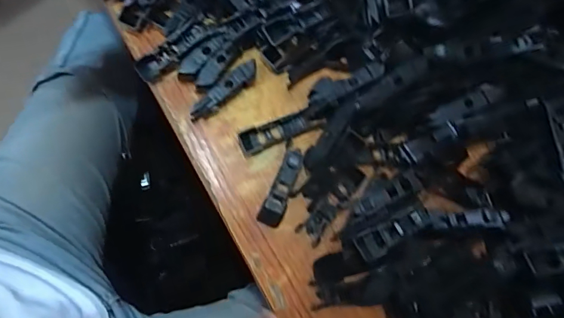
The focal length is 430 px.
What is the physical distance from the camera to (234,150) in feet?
1.127

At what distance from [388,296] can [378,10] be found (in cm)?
21.0

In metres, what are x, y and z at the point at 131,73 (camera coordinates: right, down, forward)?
(-0.188, -0.107, 0.518)

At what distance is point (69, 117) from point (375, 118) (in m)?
0.335

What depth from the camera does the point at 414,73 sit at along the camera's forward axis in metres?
0.326

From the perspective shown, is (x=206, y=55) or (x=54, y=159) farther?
(x=54, y=159)

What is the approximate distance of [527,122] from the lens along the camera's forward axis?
13.20 inches

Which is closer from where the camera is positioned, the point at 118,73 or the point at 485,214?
the point at 485,214

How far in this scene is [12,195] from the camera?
0.410 meters

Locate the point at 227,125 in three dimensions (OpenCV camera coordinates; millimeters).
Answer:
(-45, -28, 348)

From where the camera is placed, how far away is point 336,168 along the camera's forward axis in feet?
1.132

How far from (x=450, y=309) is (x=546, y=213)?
0.321 feet

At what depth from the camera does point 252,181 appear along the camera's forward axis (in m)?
0.341

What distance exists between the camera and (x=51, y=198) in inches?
16.79

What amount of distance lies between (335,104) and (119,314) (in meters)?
0.283

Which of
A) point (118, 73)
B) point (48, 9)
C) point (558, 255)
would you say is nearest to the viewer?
point (558, 255)

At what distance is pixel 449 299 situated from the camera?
0.310m

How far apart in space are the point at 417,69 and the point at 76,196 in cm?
35.5

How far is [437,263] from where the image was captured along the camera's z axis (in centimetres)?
32.3

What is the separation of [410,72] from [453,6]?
65mm

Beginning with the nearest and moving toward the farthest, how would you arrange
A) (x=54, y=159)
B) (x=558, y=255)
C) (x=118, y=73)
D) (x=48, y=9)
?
(x=558, y=255) < (x=54, y=159) < (x=118, y=73) < (x=48, y=9)

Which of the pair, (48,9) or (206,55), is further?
(48,9)

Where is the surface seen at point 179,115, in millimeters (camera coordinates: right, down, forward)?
(-83, -35, 340)
